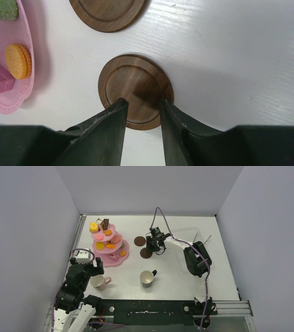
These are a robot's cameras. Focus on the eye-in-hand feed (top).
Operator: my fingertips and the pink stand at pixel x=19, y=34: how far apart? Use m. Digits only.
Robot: 0.188
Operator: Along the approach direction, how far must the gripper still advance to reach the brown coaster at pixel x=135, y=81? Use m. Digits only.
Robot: 0.021
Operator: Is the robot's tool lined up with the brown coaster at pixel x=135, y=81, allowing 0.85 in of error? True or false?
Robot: true
